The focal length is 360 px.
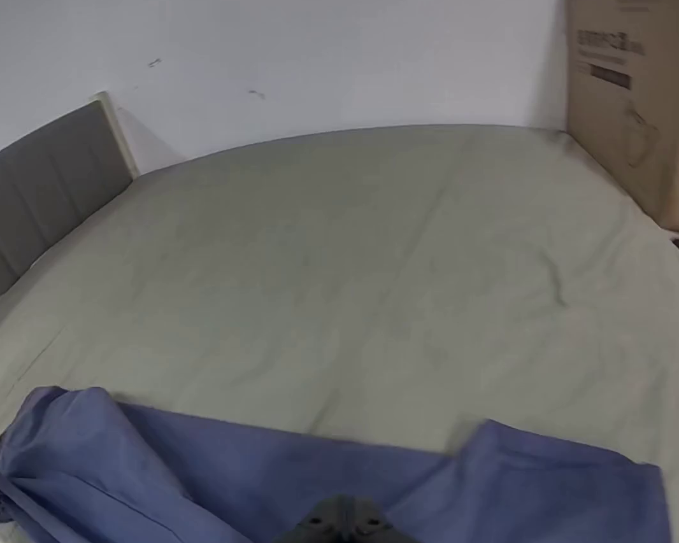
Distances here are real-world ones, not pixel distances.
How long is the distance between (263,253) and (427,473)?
0.376m

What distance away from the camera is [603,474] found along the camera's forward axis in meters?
0.162

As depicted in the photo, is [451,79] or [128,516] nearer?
[128,516]

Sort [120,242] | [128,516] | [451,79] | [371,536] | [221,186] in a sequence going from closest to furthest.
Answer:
[371,536]
[128,516]
[120,242]
[221,186]
[451,79]

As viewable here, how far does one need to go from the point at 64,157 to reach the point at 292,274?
3.421 ft

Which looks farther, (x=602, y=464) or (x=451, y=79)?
(x=451, y=79)

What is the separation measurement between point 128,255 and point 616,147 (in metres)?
0.996

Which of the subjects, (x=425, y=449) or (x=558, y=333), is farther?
(x=558, y=333)

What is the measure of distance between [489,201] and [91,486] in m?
0.612

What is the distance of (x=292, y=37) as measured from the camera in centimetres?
94.4

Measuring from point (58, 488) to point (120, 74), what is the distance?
53.96 inches

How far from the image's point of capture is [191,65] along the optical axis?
1.031 metres

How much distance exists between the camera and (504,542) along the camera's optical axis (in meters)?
0.145

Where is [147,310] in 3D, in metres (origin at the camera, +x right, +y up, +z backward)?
(-0.260, -0.044, -0.447)

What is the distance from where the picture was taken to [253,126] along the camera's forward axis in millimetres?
1132

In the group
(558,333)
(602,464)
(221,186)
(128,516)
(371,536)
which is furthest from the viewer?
(221,186)

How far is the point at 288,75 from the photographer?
3.337 feet

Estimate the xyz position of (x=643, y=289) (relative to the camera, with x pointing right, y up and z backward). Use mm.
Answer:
(355, 0, -331)

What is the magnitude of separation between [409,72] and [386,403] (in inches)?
38.31

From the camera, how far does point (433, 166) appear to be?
27.28 inches

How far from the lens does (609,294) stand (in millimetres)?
332

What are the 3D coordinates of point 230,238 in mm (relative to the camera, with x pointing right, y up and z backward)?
(-174, 57, -568)

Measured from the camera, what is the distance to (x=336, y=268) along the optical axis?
0.441m
